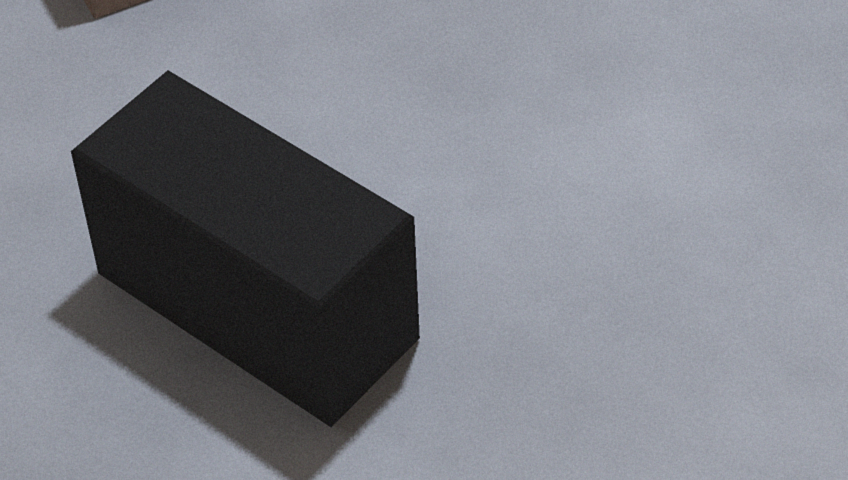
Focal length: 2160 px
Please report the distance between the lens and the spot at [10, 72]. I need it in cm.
49.4 centimeters.

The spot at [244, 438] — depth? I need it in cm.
42.7 centimeters.

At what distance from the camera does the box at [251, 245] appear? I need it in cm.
40.7 centimeters.

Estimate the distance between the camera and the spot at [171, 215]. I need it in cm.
41.3 centimeters.

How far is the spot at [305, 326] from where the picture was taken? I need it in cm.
40.6 centimeters.

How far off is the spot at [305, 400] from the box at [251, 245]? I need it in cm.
3.8 centimeters.

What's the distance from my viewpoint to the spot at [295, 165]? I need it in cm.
41.9 centimeters.

